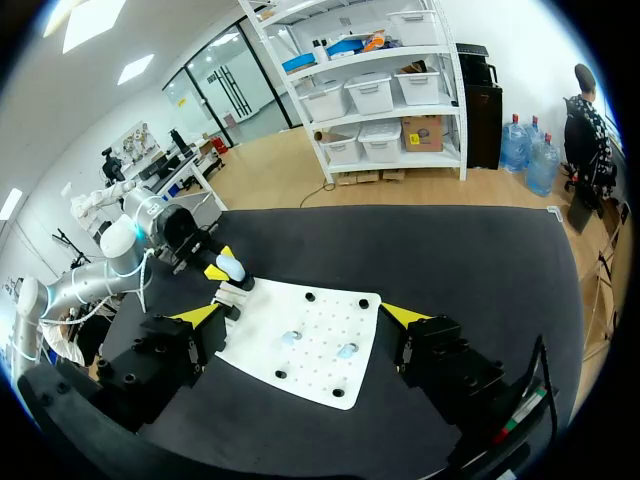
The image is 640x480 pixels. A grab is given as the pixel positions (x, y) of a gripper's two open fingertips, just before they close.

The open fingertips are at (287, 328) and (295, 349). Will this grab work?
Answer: Yes

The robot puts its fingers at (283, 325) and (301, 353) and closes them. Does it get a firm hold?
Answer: Yes

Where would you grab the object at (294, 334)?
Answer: [[287, 330], [296, 348]]

